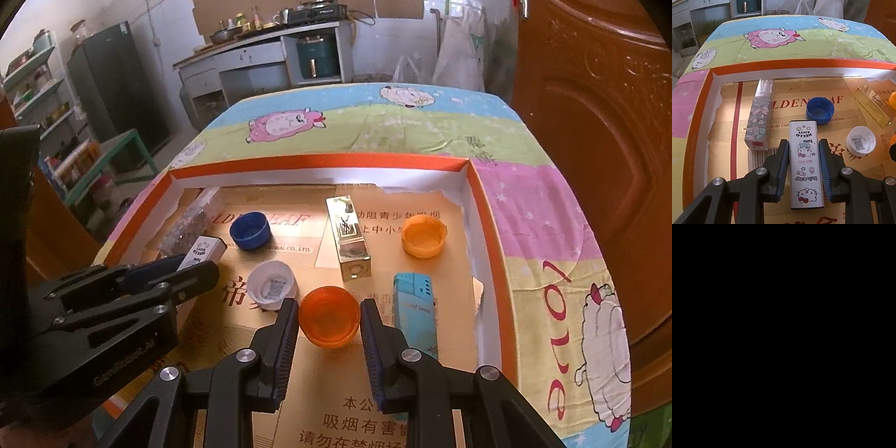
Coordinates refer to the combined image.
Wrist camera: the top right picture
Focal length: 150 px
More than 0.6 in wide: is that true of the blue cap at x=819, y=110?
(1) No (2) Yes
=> (2)
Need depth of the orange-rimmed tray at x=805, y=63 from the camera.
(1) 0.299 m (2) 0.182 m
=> (2)
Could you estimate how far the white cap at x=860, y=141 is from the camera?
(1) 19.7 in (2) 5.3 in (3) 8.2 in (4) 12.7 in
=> (2)
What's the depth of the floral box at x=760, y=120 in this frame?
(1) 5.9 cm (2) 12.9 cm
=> (2)
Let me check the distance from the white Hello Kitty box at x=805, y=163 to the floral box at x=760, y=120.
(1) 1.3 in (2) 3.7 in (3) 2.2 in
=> (3)
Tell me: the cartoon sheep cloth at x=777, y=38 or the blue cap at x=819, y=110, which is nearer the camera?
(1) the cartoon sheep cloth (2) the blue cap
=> (2)
